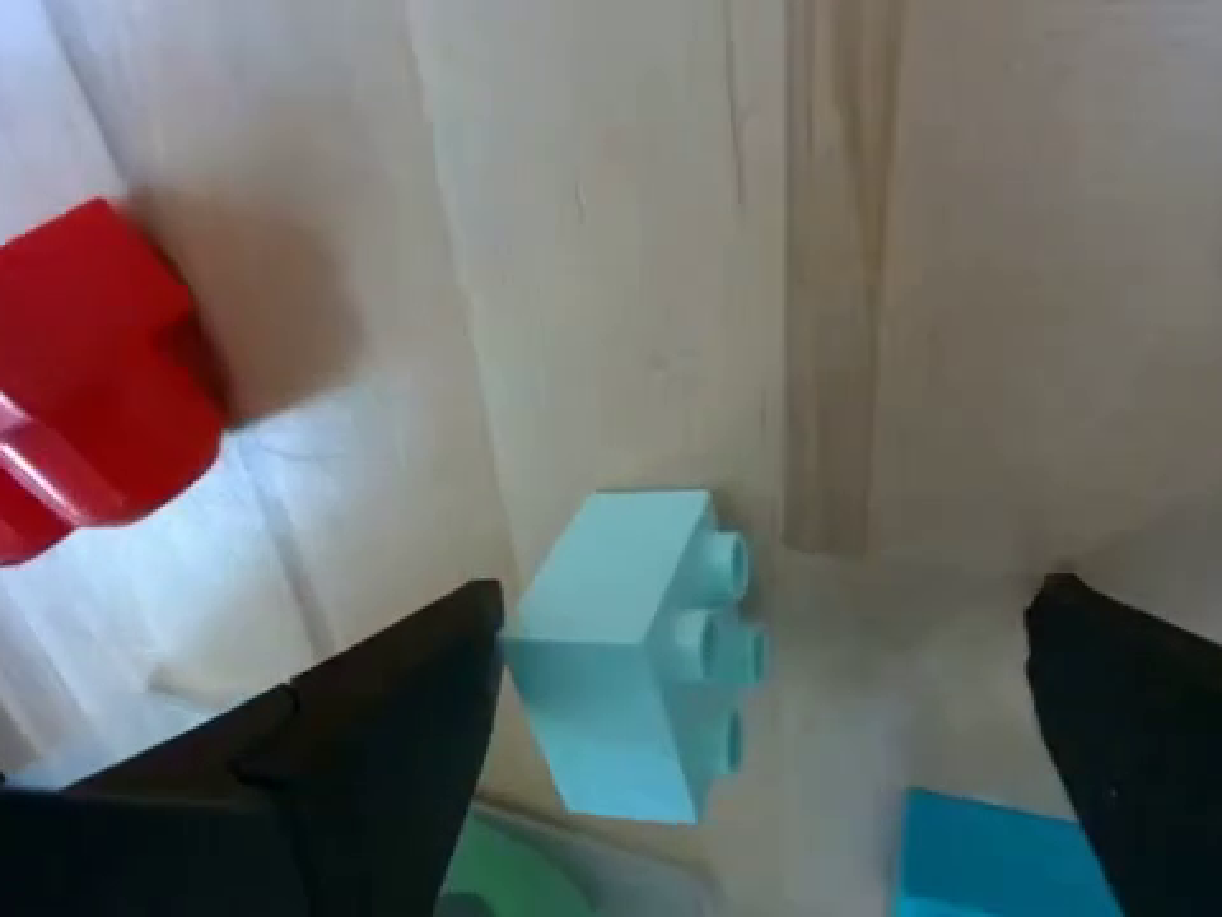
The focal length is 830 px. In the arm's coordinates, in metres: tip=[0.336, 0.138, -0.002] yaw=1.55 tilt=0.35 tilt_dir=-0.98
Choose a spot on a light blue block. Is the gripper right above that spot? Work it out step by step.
Light blue block: pixel (625, 648)
Spot straight below the gripper: (760, 609)
Offset right in the image: about -0.011 m
Offset up in the image: about 0.009 m, after correcting for the viewing angle (in raw pixels, the point is below the landing spot)
Image right, in the arm's axes = (cos(yaw), sin(yaw)) = (cos(1.55), sin(1.55)) = (0.021, 1.000)
Image up, in the arm's axes = (-sin(yaw), cos(yaw)) = (-1.000, 0.021)
Move = offset right * image right + offset up * image up = -0.011 * (0.021, 1.000) + 0.009 * (-1.000, 0.021) = (-0.009, -0.011) m
Goal = tip + move = (0.336, 0.138) + (-0.009, -0.011) = (0.327, 0.127) m
Length of the move = sqrt((-0.009)^2 + (-0.011)^2) = 0.014 m
Lined up (within 0.02 m)? 0.014 < 0.02, so yes
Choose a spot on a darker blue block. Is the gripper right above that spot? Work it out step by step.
Darker blue block: pixel (999, 854)
Spot straight below the gripper: (760, 609)
Offset right in the image: about 0.038 m
Offset up in the image: about -0.042 m
Image right, in the arm's axes = (cos(yaw), sin(yaw)) = (cos(1.55), sin(1.55)) = (0.021, 1.000)
Image up, in the arm's axes = (-sin(yaw), cos(yaw)) = (-1.000, 0.021)
Move = offset right * image right + offset up * image up = 0.038 * (0.021, 1.000) + (-0.042) * (-1.000, 0.021) = (0.043, 0.037) m
Goal = tip + move = (0.336, 0.138) + (0.043, 0.037) = (0.379, 0.175) m
Length of the move = sqrt(0.043^2 + 0.037^2) = 0.057 m
Lined up (within 0.02 m)? 0.057 >= 0.02, so no
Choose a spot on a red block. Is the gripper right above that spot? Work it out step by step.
Red block: pixel (39, 383)
Spot straight below the gripper: (760, 609)
Offset right in the image: about -0.091 m
Offset up in the image: about 0.028 m
Image right, in the arm's axes = (cos(yaw), sin(yaw)) = (cos(1.55), sin(1.55)) = (0.021, 1.000)
Image up, in the arm's axes = (-sin(yaw), cos(yaw)) = (-1.000, 0.021)
Move = offset right * image right + offset up * image up = -0.091 * (0.021, 1.000) + 0.028 * (-1.000, 0.021) = (-0.030, -0.090) m
Goal = tip + move = (0.336, 0.138) + (-0.030, -0.090) = (0.306, 0.048) m
Length of the move = sqrt((-0.030)^2 + (-0.090)^2) = 0.095 m
Lined up (within 0.02 m)? 0.095 >= 0.02, so no
